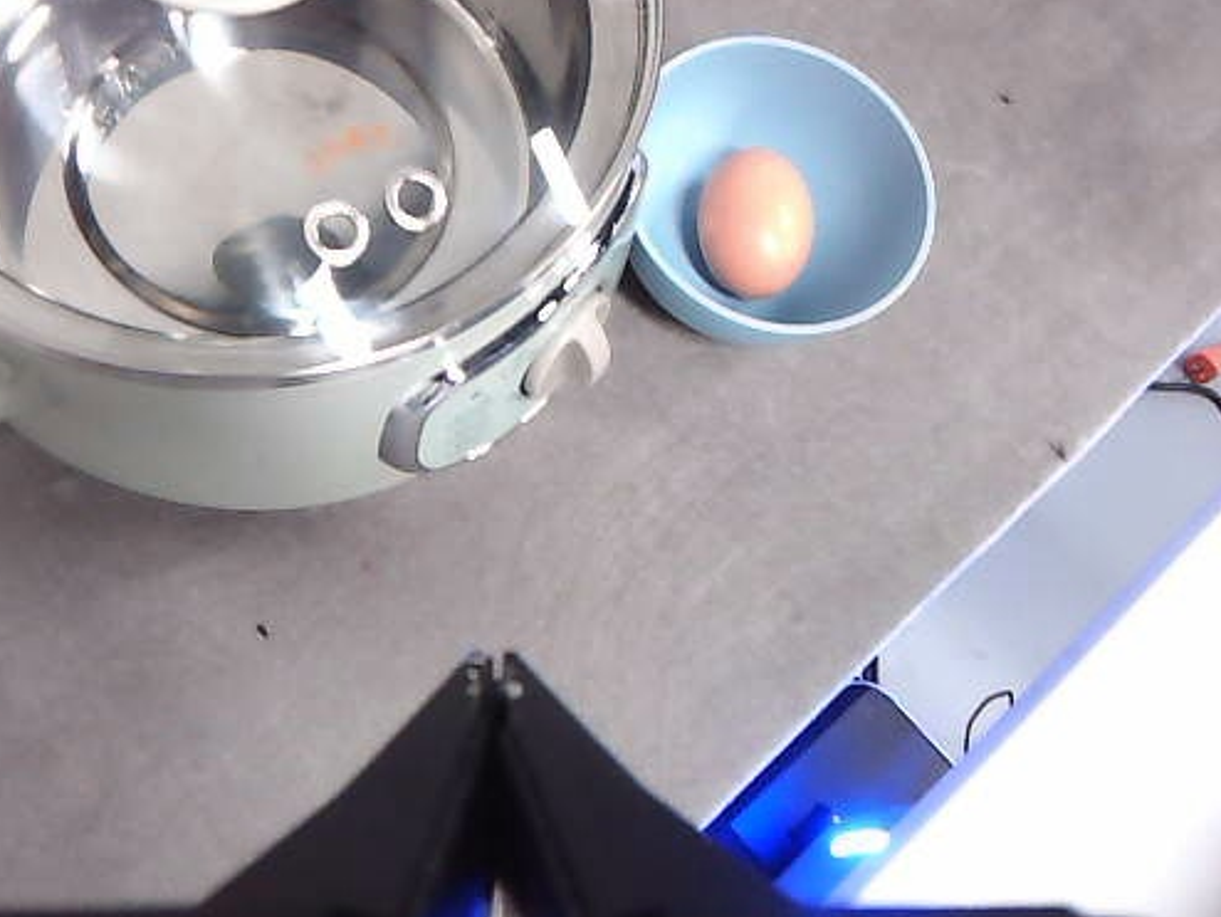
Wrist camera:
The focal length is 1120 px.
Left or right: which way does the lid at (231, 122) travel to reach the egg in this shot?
Right.
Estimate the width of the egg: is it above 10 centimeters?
No.
